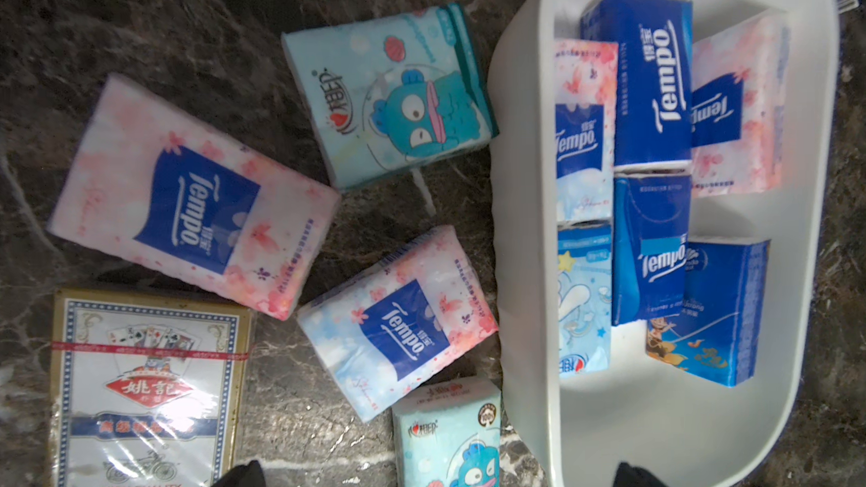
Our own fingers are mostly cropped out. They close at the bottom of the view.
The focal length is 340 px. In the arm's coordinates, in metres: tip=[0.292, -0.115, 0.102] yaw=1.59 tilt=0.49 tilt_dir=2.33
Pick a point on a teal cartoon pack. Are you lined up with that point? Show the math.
Teal cartoon pack: pixel (389, 78)
Where the gripper would land: (397, 394)
Gap right in the picture ~ 0.000 m
Gap up in the picture ~ 0.118 m
Picture right, in the arm's axes = (cos(yaw), sin(yaw)) = (cos(1.59), sin(1.59)) = (-0.019, 1.000)
Picture up, in the arm's axes = (-sin(yaw), cos(yaw)) = (-1.000, -0.019)
Move = gap right * picture right + gap up * picture up = 0.000 * (-0.019, 1.000) + 0.118 * (-1.000, -0.019) = (-0.118, -0.002) m
Goal = tip + move = (0.292, -0.115) + (-0.118, -0.002) = (0.174, -0.117) m
Length of the move = sqrt((-0.118)**2 + (-0.002)**2) = 0.118 m
Lined up (within 0.02 m)? 0.118 >= 0.02, so no
